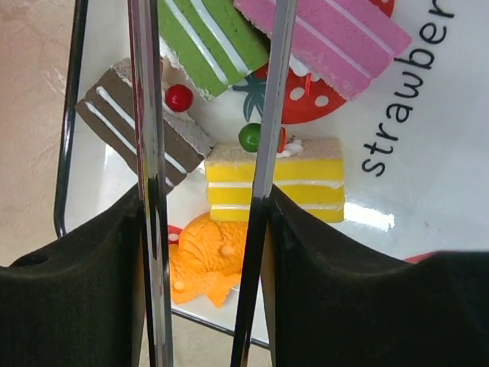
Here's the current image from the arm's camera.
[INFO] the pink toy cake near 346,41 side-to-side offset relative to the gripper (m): 0.06 right
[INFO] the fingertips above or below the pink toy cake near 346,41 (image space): below
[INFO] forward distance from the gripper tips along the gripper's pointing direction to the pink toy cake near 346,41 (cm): 5
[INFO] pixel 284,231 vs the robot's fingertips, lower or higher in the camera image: lower
